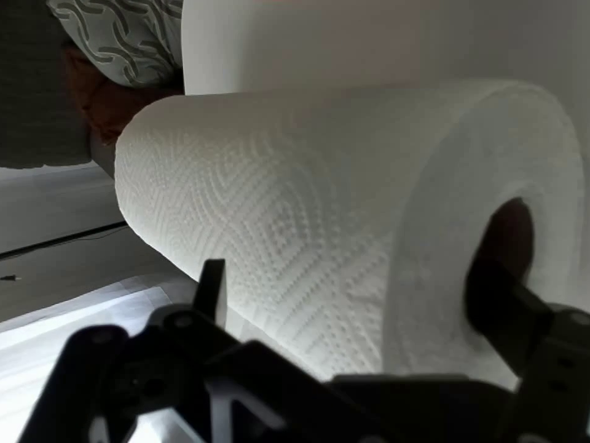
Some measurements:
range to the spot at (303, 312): 16 cm
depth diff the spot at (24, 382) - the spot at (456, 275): 93 cm
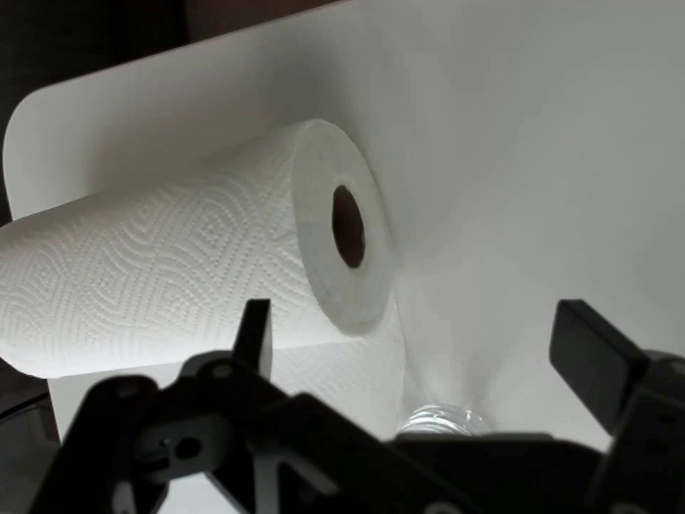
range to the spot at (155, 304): 29 cm
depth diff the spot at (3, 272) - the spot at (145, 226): 6 cm
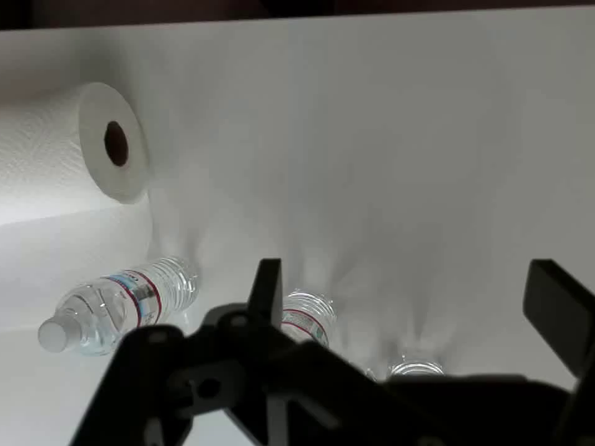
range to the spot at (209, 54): 51 cm
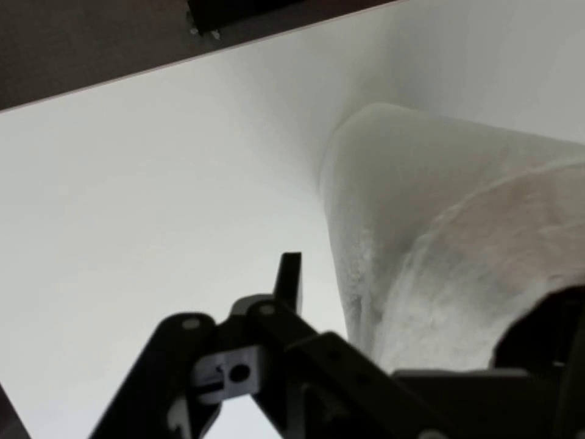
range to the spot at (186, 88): 39 cm
